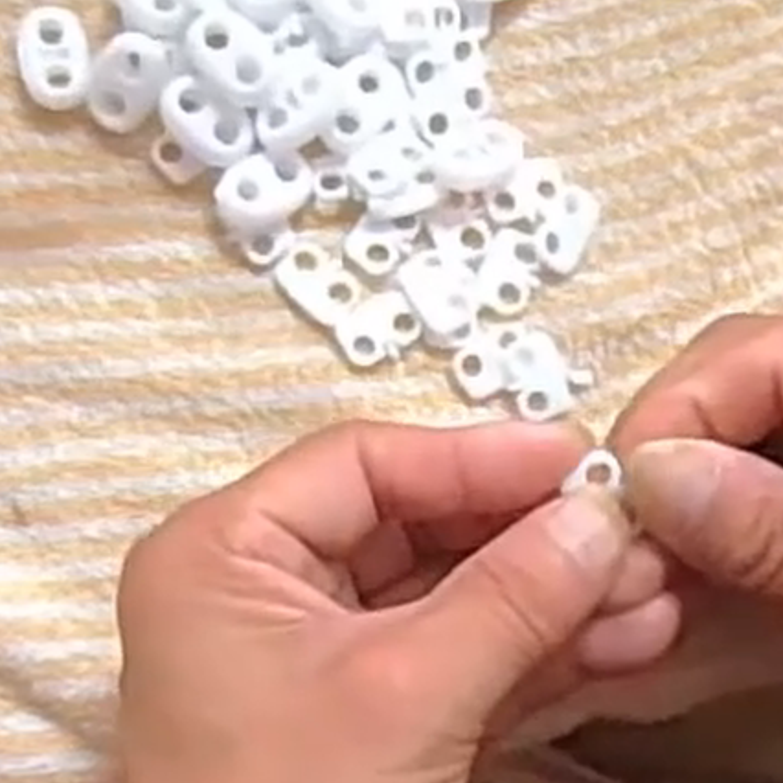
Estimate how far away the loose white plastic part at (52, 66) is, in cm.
31.7
